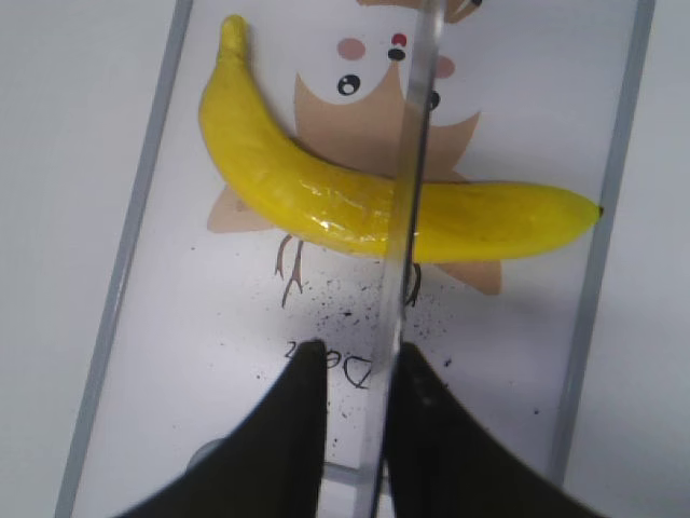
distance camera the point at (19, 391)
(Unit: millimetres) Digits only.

257

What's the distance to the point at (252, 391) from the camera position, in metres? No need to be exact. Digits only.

0.25

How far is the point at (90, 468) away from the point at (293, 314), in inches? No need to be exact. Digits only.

5

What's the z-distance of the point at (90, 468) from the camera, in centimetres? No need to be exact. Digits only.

25

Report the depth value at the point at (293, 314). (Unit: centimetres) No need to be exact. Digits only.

25

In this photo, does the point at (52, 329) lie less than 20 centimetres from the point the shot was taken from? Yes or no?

no

